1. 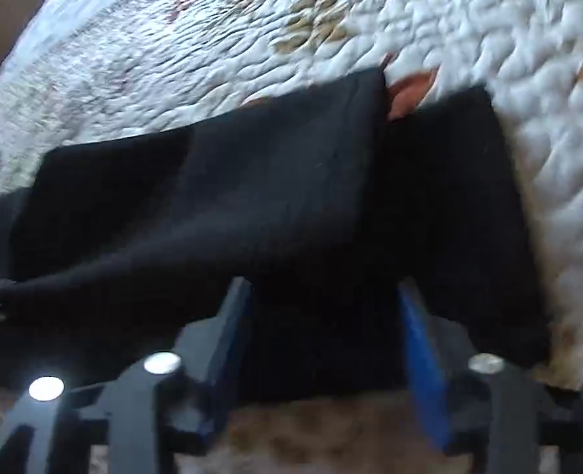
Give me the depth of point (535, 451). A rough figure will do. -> About 5 cm
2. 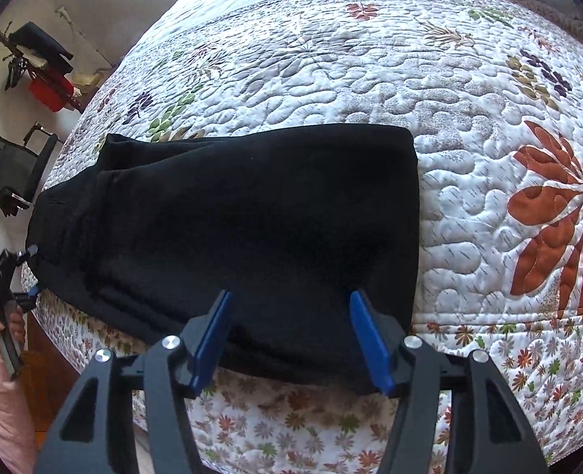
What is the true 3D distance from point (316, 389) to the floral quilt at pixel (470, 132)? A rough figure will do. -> About 20 cm
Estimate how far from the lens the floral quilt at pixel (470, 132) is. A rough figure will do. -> About 13 cm
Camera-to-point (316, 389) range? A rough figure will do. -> About 13 cm
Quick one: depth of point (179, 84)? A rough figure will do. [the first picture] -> About 29 cm
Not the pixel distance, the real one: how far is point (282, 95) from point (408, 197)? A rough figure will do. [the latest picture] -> About 15 cm
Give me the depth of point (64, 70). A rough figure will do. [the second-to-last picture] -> About 50 cm
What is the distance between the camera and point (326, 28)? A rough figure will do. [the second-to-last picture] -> About 23 cm
